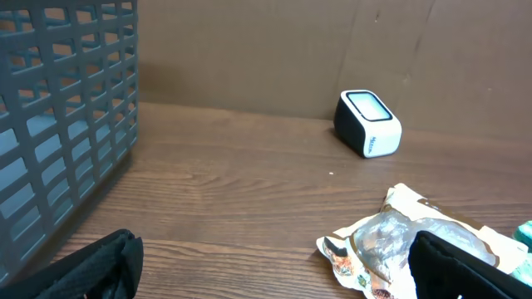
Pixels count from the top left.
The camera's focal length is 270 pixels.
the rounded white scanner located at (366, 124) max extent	14.2 cm
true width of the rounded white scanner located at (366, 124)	9.8 cm
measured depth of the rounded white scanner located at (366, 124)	47.3 cm
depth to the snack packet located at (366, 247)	28.4 cm
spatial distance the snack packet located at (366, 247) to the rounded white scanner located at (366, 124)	25.0 cm
